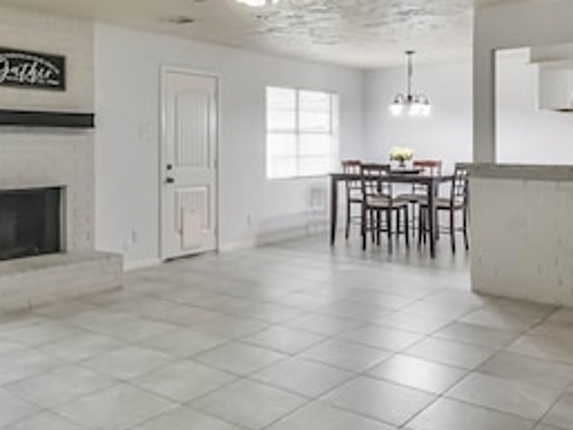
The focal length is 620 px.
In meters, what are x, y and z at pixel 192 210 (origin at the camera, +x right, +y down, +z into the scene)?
(-1.10, -0.08, 7.08)

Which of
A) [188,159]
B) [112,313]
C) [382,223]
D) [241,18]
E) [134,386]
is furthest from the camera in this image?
[382,223]

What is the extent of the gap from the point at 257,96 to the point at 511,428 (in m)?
5.66

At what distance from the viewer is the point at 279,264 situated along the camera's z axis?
6.77m

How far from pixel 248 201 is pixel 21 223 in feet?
10.5

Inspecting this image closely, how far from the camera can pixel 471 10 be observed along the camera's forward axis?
5370 millimetres

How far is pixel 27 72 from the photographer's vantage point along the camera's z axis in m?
5.11

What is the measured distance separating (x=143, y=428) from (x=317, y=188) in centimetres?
653

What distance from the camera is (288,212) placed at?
8.60m

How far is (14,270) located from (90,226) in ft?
3.74

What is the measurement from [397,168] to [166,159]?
305 centimetres

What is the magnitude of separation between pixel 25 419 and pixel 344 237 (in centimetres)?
607

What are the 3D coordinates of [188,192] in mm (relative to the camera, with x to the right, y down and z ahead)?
(-1136, -275, 7001)

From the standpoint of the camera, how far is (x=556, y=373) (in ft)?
12.2

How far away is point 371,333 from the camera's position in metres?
4.36

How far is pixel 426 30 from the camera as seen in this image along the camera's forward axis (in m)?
6.32

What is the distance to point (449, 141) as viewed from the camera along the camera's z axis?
9570mm

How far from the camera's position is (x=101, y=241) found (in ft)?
19.9

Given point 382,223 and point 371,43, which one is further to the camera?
point 382,223

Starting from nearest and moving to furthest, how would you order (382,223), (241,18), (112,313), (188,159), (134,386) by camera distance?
1. (134,386)
2. (112,313)
3. (241,18)
4. (188,159)
5. (382,223)

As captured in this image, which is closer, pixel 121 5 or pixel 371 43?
pixel 121 5

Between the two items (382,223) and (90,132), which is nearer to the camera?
(90,132)

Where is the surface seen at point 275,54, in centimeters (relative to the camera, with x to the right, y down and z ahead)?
(-17, -210, 794)
